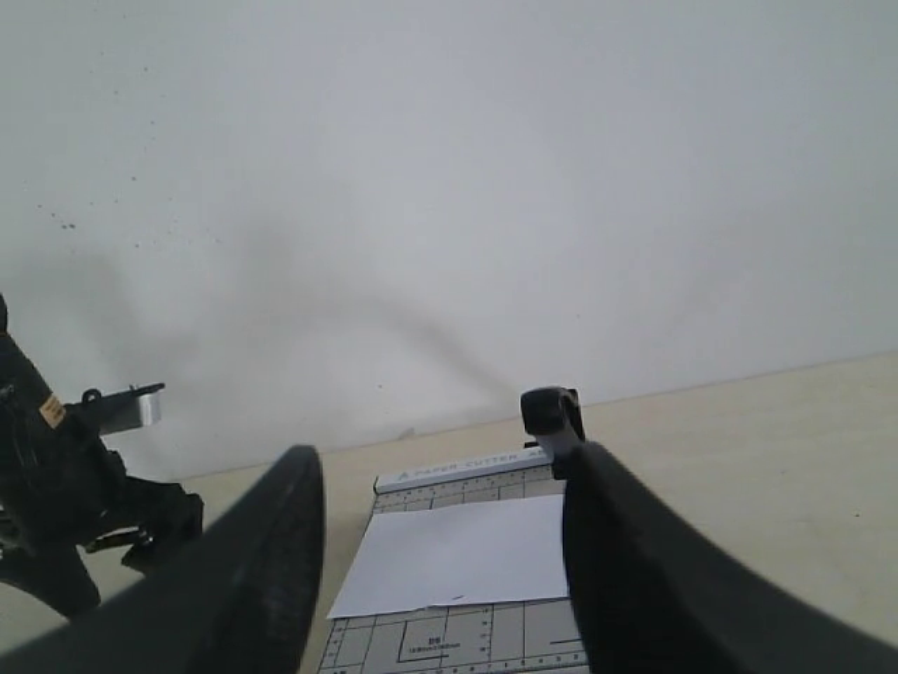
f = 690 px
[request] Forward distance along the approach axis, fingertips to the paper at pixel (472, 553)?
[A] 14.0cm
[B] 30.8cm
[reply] B
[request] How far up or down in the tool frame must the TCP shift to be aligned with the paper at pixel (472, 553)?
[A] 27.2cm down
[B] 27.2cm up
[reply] A
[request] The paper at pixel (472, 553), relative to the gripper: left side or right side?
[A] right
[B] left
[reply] A
